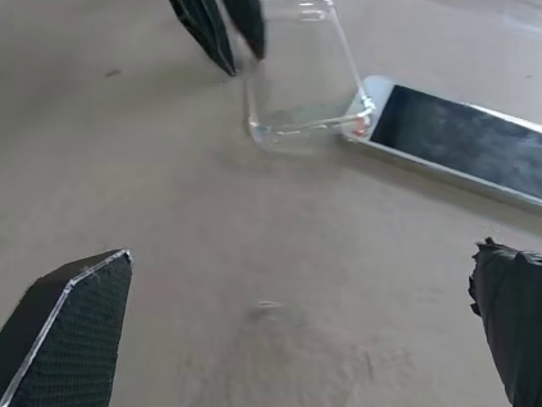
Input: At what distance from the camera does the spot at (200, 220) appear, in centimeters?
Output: 21.0 cm.
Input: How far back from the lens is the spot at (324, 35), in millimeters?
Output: 294 mm.
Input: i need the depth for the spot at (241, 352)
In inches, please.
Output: 6.9 in.
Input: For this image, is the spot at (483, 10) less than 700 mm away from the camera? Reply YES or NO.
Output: YES.
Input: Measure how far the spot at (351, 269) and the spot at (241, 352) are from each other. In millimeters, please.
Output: 55 mm.
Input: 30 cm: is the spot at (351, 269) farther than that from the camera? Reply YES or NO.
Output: NO.
